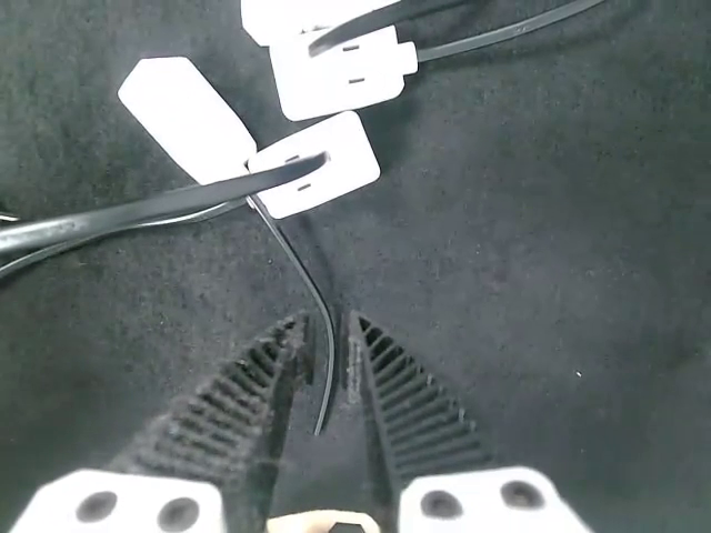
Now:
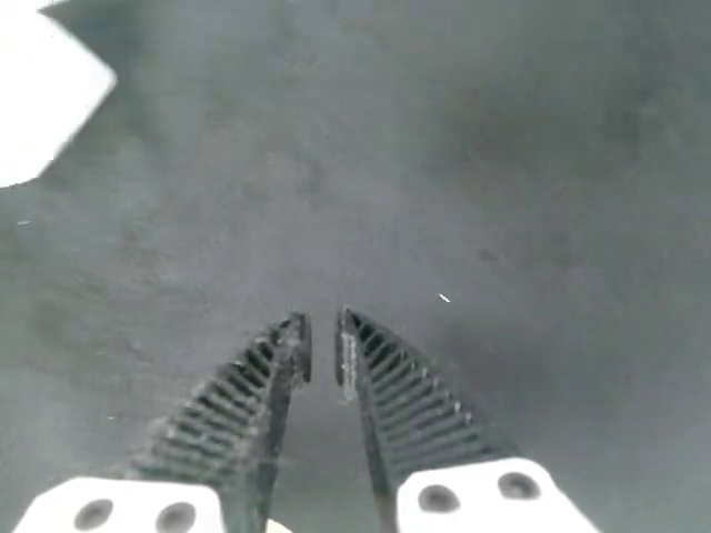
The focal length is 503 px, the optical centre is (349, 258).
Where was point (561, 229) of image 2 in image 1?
[683, 321]
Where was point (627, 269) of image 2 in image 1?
out of view
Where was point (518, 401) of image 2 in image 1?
[627, 460]
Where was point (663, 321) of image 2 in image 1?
out of view
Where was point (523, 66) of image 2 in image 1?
[670, 192]
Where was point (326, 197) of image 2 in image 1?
[499, 273]
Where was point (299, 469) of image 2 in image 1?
hidden
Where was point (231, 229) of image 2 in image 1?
[420, 289]
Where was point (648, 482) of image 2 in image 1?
out of view
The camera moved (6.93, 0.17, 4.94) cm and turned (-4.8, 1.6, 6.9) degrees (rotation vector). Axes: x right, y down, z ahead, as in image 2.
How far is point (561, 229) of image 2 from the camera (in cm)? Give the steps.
Same point in image 1: (683, 321)
Lens distortion: small
With the camera's turn undone = (683, 321) rotated by (4.8, -1.6, -6.9) degrees = (665, 239)
Disparity in x = 665 − 561 = 104 px
Pixels from centre = 665 − 349 = 316 px
Depth = (focal length × move right − pixels from centre × move ahead) / disparity = (503 × 6.93 − 316 × 4.94) / 104 = (3485.79 − 1561.04) / 104 = 1924.75 / 104 = 18.5 cm
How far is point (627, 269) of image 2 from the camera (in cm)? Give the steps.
Same point in image 1: out of view, so can't triangulate
Estimated depth ≈ 19.5 cm
